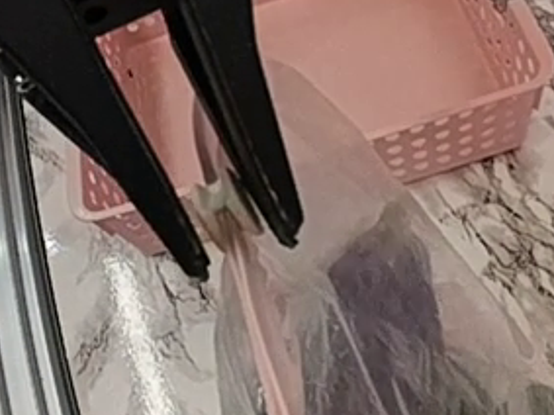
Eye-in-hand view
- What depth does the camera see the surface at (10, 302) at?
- 18.4 inches.
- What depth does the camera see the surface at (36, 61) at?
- 4.3 inches.
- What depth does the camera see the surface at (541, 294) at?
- 15.2 inches.
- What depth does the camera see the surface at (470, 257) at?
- 16.0 inches.
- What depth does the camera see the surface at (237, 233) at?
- 5.1 inches.
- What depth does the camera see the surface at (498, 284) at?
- 15.5 inches.
